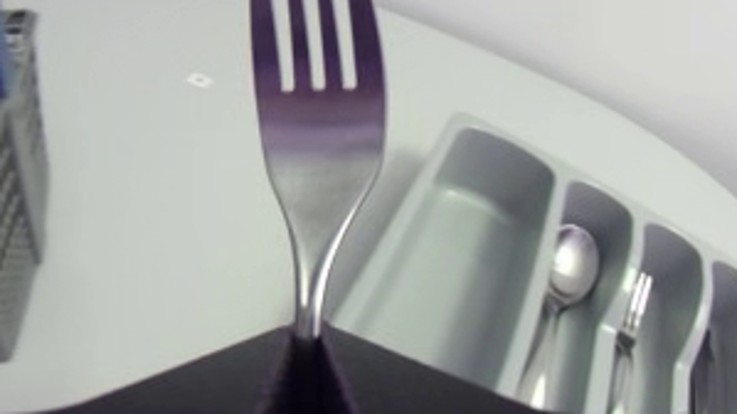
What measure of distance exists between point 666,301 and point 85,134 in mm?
442

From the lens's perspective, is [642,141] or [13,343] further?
[642,141]

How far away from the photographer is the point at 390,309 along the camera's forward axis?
1.074ft

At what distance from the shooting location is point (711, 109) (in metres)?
0.584

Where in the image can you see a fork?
[314, 97]

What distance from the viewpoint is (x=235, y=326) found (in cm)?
29.3

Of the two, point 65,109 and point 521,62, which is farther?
point 521,62

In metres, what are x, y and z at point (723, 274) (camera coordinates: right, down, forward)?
(0.272, 0.053, 0.365)

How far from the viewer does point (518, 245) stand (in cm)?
37.8

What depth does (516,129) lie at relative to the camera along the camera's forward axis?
1.684ft

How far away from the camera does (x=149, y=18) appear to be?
492 mm

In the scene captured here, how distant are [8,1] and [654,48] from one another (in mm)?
707

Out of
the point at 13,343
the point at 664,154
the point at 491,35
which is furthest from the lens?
the point at 491,35

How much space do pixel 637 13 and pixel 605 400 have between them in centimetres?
44.6

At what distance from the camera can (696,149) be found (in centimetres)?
62.1

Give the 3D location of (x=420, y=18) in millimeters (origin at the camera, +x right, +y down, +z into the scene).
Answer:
(64, -223, 640)

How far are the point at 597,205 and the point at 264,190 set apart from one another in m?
0.234

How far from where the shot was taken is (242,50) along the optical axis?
0.487 m
